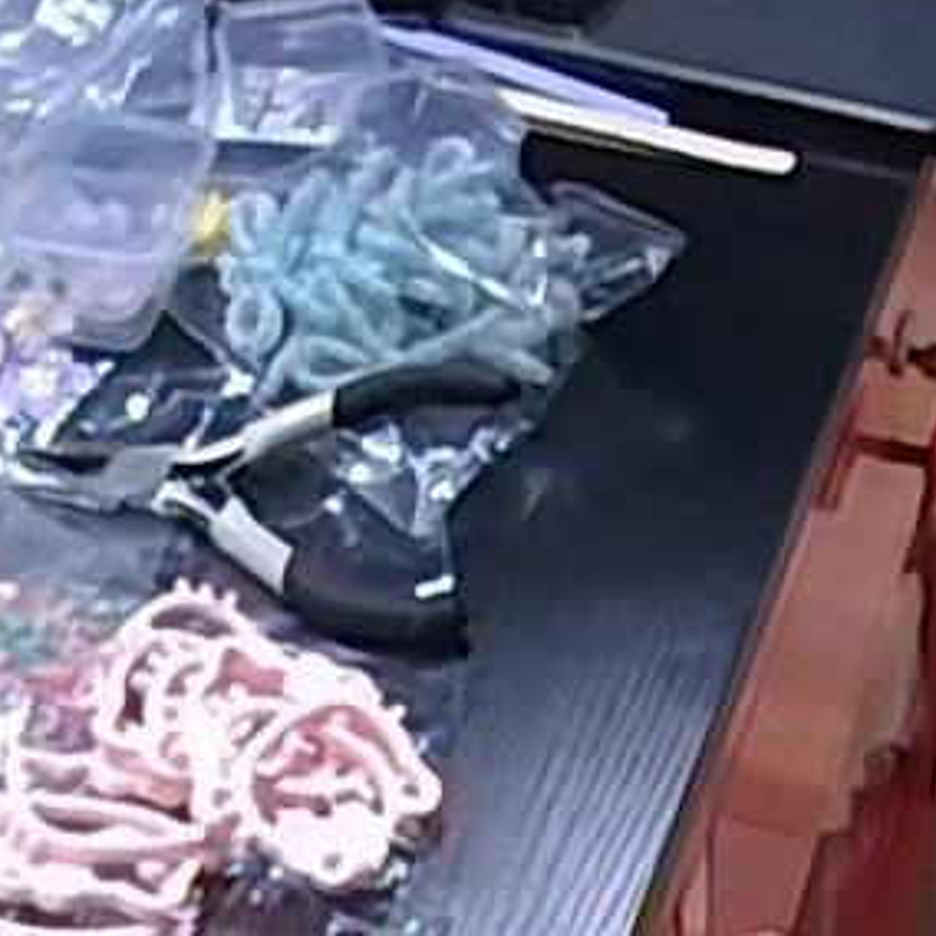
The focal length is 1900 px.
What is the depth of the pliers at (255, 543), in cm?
42.4
